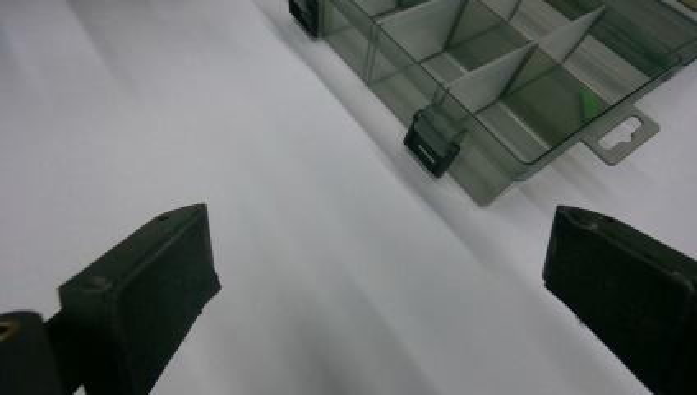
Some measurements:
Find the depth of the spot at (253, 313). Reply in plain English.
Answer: Approximately 14.4 cm.
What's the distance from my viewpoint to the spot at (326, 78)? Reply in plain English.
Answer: Somewhere near 20.8 cm.
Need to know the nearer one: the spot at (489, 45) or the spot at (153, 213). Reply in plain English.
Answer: It's the spot at (153, 213).
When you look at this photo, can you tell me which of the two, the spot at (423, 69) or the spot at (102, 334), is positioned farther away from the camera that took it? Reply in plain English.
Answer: The spot at (423, 69) is the farther one.
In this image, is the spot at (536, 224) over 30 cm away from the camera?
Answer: no
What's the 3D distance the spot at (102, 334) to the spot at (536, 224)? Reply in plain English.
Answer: About 17.9 cm apart.
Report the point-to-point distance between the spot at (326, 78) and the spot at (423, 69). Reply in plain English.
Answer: I'd say 6.9 cm.
